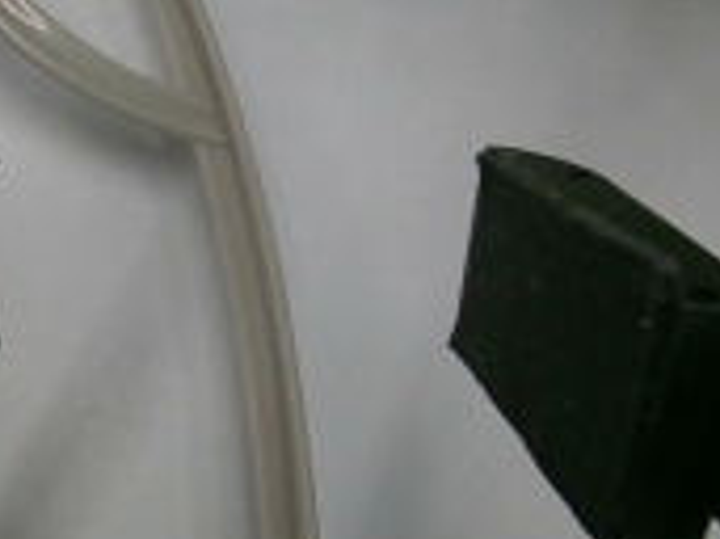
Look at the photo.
Is pixel (688, 250) nearer to the camera than pixel (212, 162), or the other way round?
=> pixel (688, 250)
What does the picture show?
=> A pale plastic piece with curved bars, possibly part of a hanger, sits against a plain light surface with a dark, blocky object at the right.
What's the camera depth reading for pixel (271, 465)? A rough figure will do.
=> 0.16 m
am i right that pixel (717, 263) is further from camera than pixel (444, 23)
Yes or no?
=> no
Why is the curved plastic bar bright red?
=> It isn't red; the curved bar is a pale off-white or beige.
What distance separates the point located at (254, 317) from the camera? A rough figure will do.
=> 0.16 m
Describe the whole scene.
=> The view is a slightly blurry close-up of a plain, light grey-white surface. Pale, glossy curved bars that join together are on the left, and a dark, nearly black blocky shape comes in from the right, which may be one of the gripper's fingers. Soft shadows fall across the surface.
